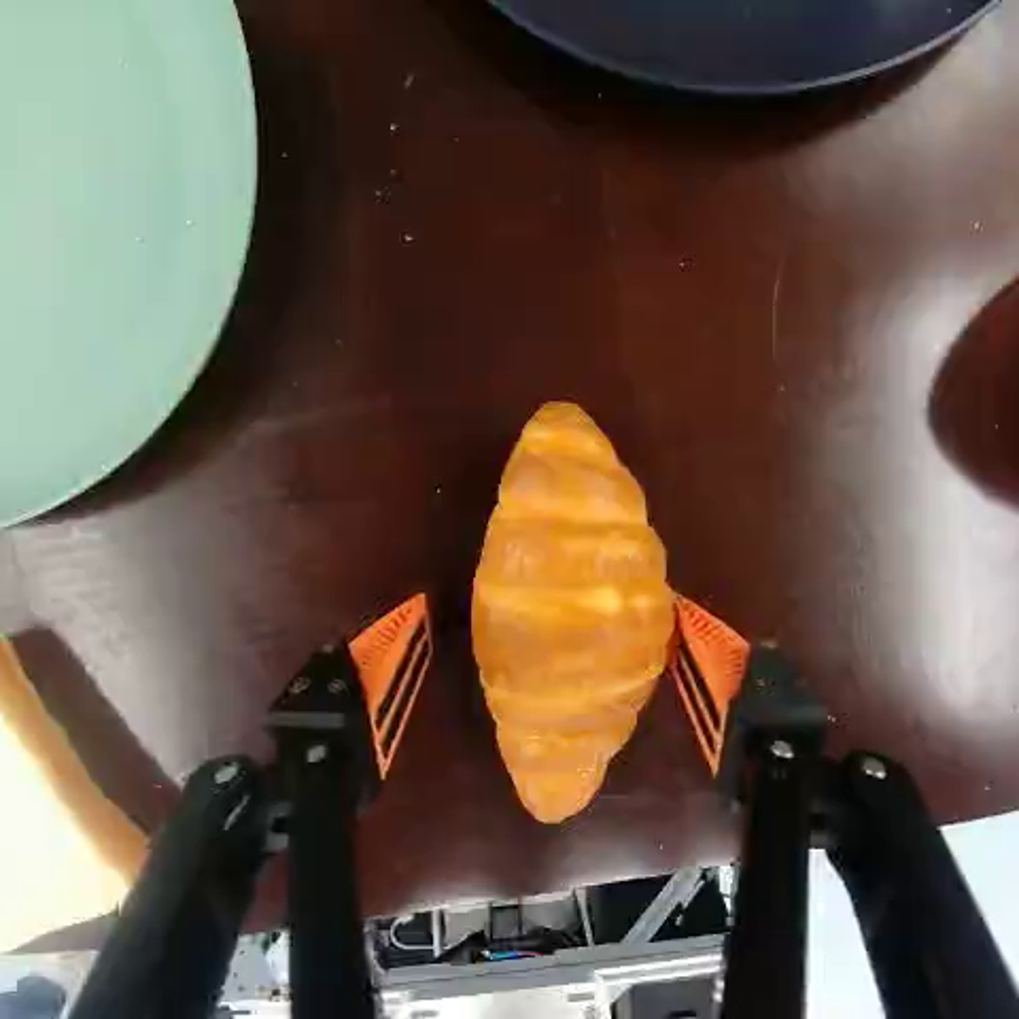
The estimated width of the croissant at (572, 610) is 0.063 m.
From one end to the other, the croissant at (572, 610) is roughly 0.136 m.
The round dark plate at (731, 47) sits 0.157 m from the camera.
